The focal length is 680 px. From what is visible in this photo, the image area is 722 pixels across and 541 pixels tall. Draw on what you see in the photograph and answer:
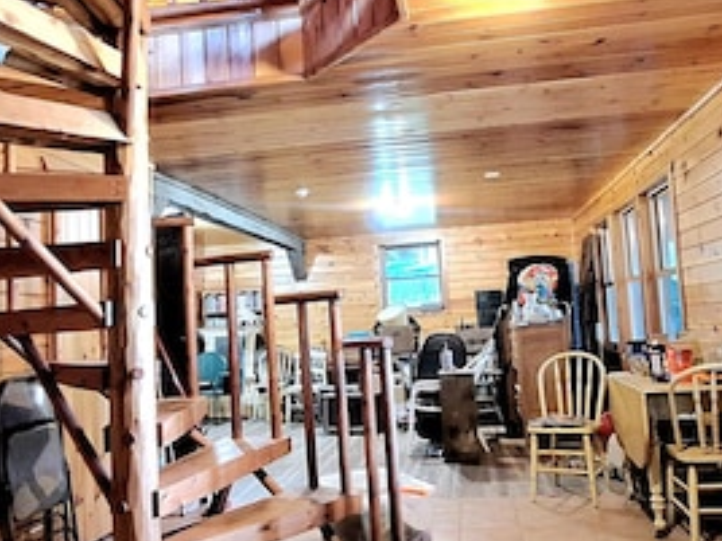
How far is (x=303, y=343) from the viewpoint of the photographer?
10.3 ft

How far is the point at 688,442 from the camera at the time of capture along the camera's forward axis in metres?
3.28

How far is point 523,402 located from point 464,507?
6.14 ft

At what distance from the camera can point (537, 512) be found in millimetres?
3722

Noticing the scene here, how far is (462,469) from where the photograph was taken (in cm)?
490

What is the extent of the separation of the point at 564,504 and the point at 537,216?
17.6 feet

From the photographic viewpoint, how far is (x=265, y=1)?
3.38 meters

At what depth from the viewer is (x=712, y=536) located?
125 inches

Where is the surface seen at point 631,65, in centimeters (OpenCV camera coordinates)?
(138, -105, 336)

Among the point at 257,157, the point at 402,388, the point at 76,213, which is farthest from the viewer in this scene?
the point at 402,388

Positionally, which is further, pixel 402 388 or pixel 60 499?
pixel 402 388

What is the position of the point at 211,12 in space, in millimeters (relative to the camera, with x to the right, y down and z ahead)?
(-761, -1347, 3498)

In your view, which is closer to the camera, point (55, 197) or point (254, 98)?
point (55, 197)

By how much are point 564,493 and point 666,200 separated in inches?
93.2

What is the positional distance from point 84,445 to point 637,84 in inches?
126

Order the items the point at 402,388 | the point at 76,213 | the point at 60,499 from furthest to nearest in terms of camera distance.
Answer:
the point at 402,388 → the point at 76,213 → the point at 60,499

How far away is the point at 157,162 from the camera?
4753mm

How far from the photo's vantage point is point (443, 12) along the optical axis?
8.72 feet

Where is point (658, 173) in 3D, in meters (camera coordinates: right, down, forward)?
(2.22, -0.73, 4.95)

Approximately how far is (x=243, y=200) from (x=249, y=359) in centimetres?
251

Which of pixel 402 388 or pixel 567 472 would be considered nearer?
pixel 567 472

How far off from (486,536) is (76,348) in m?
2.30

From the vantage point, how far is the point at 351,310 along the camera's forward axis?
9289 mm
